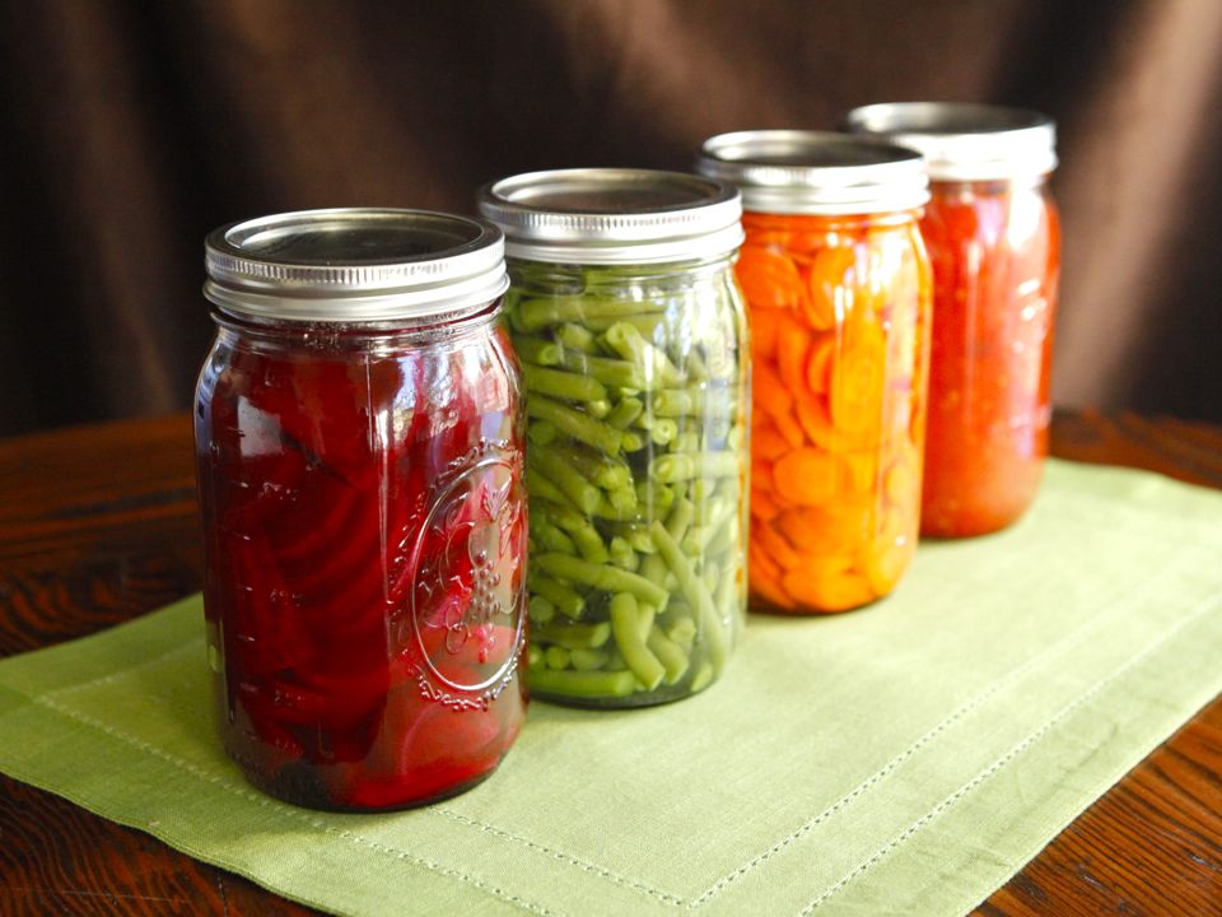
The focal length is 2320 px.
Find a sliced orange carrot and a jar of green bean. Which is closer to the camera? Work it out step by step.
Sliced orange carrot: pixel (859, 378), depth ≈ 83.3 cm
Jar of green bean: pixel (629, 428), depth ≈ 75.5 cm
Depths: 75.5 < 83.3
Closer to the camera: jar of green bean
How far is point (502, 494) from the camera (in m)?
0.717
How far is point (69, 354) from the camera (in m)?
1.090
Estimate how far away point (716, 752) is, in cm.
75.6
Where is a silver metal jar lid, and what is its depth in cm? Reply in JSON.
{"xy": [354, 266], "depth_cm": 66.8}
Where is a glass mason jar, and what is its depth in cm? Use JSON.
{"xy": [363, 504], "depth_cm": 68.2}
